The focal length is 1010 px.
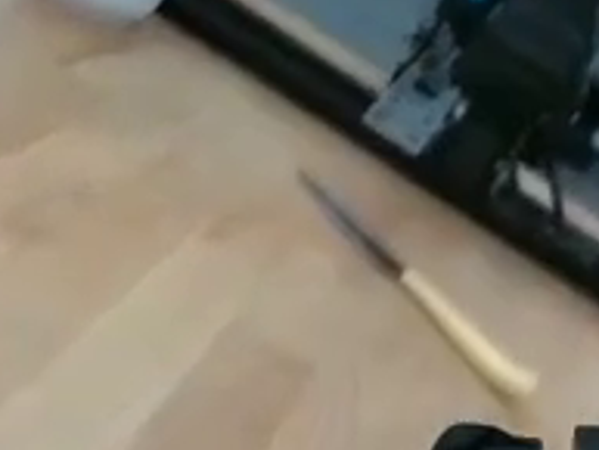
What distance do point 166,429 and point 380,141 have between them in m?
0.384

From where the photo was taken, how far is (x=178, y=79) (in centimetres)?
70.3

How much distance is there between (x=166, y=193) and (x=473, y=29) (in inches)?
11.34

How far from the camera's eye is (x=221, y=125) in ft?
2.226

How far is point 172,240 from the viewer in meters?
0.541

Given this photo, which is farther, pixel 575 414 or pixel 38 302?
pixel 575 414

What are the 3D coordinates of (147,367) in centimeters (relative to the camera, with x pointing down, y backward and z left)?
(6.3, -45.2, 6.5)

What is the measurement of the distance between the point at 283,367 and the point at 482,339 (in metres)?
0.151

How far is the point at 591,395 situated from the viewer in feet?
2.049

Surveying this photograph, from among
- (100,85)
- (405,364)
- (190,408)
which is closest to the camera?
(190,408)

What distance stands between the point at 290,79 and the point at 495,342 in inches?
10.44

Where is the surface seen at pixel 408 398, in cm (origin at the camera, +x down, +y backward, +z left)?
(9.2, -52.6, -5.8)

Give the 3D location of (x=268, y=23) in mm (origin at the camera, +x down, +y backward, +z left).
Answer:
(-159, -818, 21)

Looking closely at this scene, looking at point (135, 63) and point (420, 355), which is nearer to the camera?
point (420, 355)

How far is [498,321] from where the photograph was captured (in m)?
0.648

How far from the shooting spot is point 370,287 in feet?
1.971

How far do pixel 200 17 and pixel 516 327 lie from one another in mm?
330

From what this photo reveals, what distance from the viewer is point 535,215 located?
77.2 centimetres

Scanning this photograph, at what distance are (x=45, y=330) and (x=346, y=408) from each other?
0.482ft

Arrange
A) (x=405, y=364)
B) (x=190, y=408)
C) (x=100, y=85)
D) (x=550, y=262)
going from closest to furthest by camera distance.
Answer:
(x=190, y=408) < (x=405, y=364) < (x=100, y=85) < (x=550, y=262)

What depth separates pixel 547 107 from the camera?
0.731 metres

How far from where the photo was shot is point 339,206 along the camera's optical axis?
0.670 m

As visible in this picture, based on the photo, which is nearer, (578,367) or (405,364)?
(405,364)
